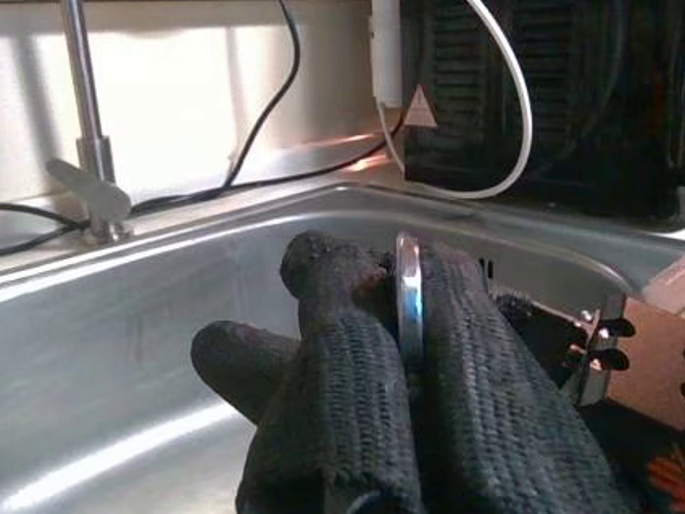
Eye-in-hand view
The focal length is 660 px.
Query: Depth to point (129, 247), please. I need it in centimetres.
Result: 55.4 cm
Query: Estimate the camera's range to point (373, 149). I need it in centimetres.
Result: 81.7 cm
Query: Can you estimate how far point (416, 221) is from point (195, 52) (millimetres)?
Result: 280 mm
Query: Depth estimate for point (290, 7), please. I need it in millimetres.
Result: 704 mm
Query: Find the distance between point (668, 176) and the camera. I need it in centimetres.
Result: 51.8 cm
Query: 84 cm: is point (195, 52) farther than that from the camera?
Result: No
